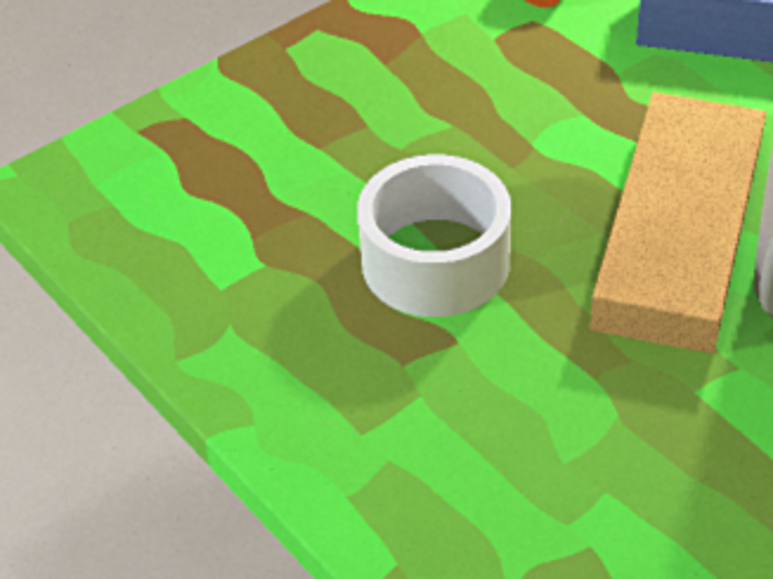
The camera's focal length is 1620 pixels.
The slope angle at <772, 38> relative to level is 90°.
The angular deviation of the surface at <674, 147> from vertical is 90°.
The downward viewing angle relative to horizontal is 47°.
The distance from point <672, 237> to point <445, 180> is 147 millimetres.
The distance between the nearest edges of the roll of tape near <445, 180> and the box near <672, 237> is 59 millimetres.
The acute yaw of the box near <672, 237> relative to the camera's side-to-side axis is 73°.
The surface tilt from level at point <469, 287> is 90°.
